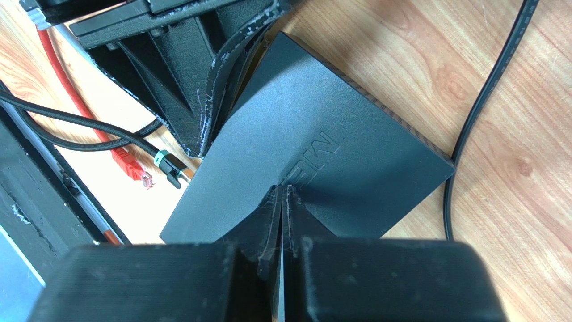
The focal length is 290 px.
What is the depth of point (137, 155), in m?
0.225
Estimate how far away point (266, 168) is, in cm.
15.4
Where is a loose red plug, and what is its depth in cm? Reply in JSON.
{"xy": [137, 171], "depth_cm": 22.1}
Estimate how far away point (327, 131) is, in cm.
13.6
